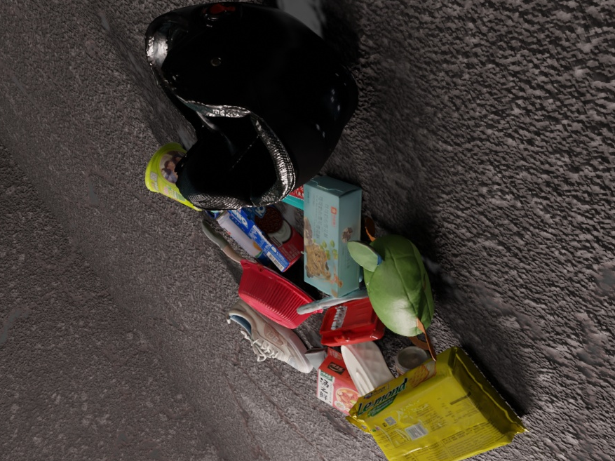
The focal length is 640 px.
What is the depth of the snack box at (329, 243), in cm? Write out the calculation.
Endpoints: (332, 177), (333, 296)
Physical span ≈ 17.9 cm
Span in the image = √((333 − 332)² + (296 − 177)²) = 119 px
Depth = focal length × physical span ÷ span in the image = 640 × 17.9 ÷ 119 = 96.3 cm
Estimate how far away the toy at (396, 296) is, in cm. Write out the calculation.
Endpoints: (368, 217), (425, 350)
Physical span ≈ 20.3 cm
Span in the image = √((425 − 368)² + (350 − 217)²) = 145 px
Depth = focal length × physical span ÷ span in the image = 640 × 20.3 ÷ 145 = 89.6 cm
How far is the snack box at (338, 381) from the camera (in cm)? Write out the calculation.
Endpoints: (336, 350), (337, 409)
Physical span ≈ 12.1 cm
Span in the image = √((337 − 336)² + (409 − 350)²) = 59 px
Depth = focal length × physical span ÷ span in the image = 640 × 12.1 ÷ 59 = 131.3 cm
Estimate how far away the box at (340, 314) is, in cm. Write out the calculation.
Endpoints: (297, 313), (367, 295)
Physical span ≈ 12.5 cm
Span in the image = √((367 − 297)² + (313 − 295)²) = 72 px
Depth = focal length × physical span ÷ span in the image = 640 × 12.5 ÷ 72 = 111.1 cm
